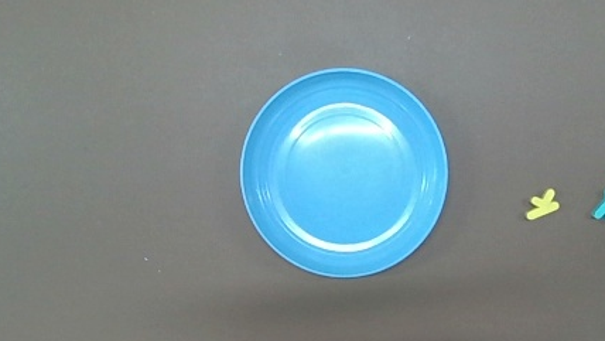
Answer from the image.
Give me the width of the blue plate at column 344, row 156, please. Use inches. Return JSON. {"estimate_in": 7.7}
